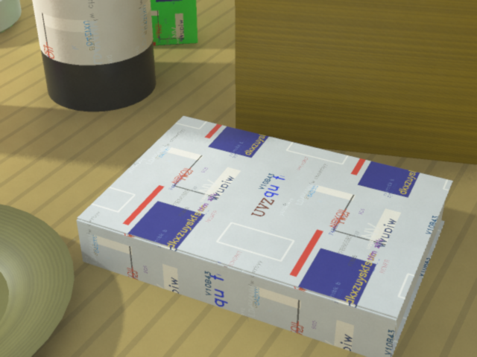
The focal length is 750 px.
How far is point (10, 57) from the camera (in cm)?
66.0
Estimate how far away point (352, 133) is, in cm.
52.6
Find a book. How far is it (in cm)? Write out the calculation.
Pixel: (272, 232)
Endpoints: (123, 173), (424, 273)
Size in the image = √((424 - 123)² + (273 - 173)²) = 317 px
Actual size ≈ 18.7 cm
Distance = focal length × actual size / size in the image = 750 × 18.7 / 317 = 44.2 cm
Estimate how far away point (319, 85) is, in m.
0.51
